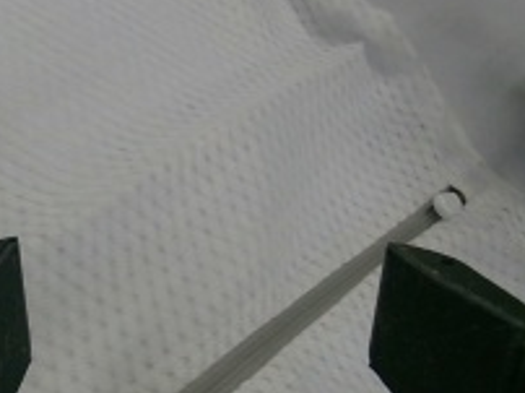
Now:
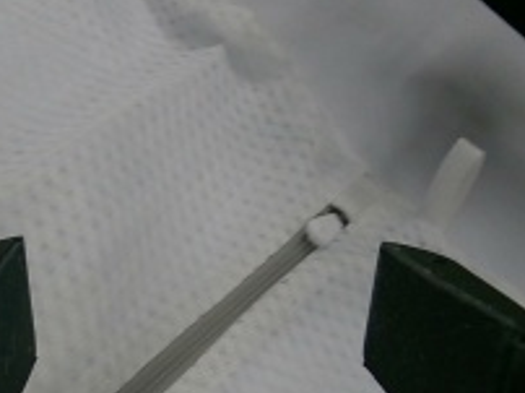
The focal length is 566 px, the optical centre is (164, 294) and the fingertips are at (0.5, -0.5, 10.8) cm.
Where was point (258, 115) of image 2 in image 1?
[389, 105]
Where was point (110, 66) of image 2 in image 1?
[263, 54]
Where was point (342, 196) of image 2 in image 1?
[461, 180]
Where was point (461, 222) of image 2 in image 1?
out of view
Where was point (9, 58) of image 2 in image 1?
[179, 42]
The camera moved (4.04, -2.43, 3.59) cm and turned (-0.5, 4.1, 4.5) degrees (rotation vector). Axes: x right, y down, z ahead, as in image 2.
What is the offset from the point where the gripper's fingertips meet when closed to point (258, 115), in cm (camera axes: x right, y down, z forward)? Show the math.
Same point in image 1: (389, 105)
Lens distortion: small
Corrected for the turn = (389, 105) rotated by (0.5, -4.1, -4.5) degrees = (329, 89)
Parallax in x = 329 - 258 = 71 px
Pixels from centre = 329 - 164 = 165 px
Depth = (focal length * move right - pixels from centre * move ahead) / parallax = (566 * 4.04 - 165 * 3.59) / 71 = (2286.64 - 592.35) / 71 = 1694.29 / 71 = 23.9 cm
Right of the camera = (x - centre x) * depth / focal length = (258 - 164) * 23.9 / 566 = 4.0 cm
Down from the camera = (y - centre y) * depth / focal length = (115 - 294) * 23.9 / 566 = -7.6 cm
Offset = (right, down, depth) - fingertips = (4.0, -7.6, 23.9) - (0.5, -0.5, 10.8) = (3.5, -7.1, 13.1) cm
Would closing now pinch that exact spot? no
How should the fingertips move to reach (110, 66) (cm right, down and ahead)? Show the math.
Same point in image 1: (263, 54)
Lens distortion: small
Corrected for the turn = (263, 54) rotated by (0.5, -4.1, -4.5) degrees = (203, 45)
Parallax in x = 203 - 110 = 93 px
Pixels from centre = 203 - 164 = 39 px
Depth = (focal length * move right - pixels from centre * move ahead) / parallax = (566 * 4.04 - 39 * 3.59) / 93 = (2286.64 - 140.01) / 93 = 2146.63 / 93 = 23.1 cm
Right of the camera = (x - centre x) * depth / focal length = (110 - 164) * 23.1 / 566 = -2.2 cm
Down from the camera = (y - centre y) * depth / focal length = (66 - 294) * 23.1 / 566 = -9.3 cm
Offset = (right, down, depth) - fingertips = (-2.2, -9.3, 23.1) - (0.5, -0.5, 10.8) = (-2.7, -8.8, 12.3) cm
Would closing now pinch that exact spot? no
